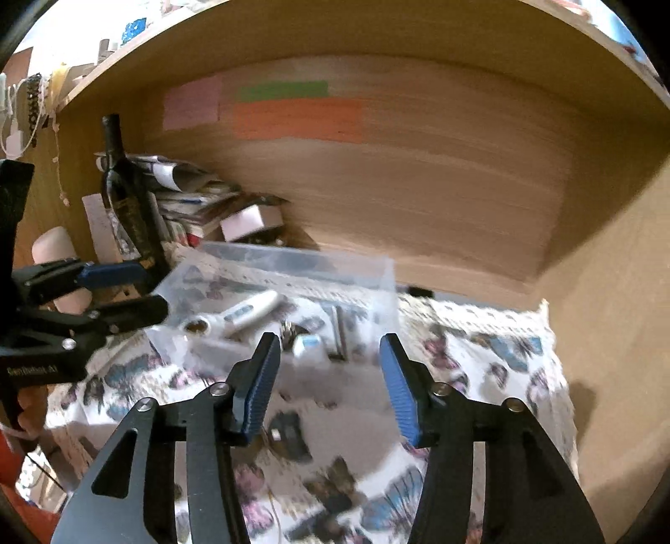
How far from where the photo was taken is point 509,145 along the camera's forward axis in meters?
0.245

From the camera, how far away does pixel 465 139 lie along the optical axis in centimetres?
26.6

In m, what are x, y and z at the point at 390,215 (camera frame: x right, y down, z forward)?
(0.090, -0.091, 0.363)

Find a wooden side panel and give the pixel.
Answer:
(606, 334)

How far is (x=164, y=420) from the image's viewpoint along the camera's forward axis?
0.197 feet

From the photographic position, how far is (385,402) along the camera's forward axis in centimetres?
21.7

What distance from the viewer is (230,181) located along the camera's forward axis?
0.406 metres

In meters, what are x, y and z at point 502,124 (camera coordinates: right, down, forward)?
(0.224, -0.198, 0.233)

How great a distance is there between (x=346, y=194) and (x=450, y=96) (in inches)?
8.22

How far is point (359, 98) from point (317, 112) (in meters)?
0.062

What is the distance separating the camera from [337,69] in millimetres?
261

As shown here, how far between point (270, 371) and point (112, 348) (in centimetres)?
30.7

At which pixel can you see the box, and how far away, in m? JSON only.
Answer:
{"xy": [317, 264], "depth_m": 0.328}

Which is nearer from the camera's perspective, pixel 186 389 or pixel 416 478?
pixel 416 478

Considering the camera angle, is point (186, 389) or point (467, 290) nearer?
point (186, 389)

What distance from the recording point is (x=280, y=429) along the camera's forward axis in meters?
0.203

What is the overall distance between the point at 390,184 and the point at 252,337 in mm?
271

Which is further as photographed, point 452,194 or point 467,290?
point 467,290

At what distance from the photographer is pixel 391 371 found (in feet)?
0.330
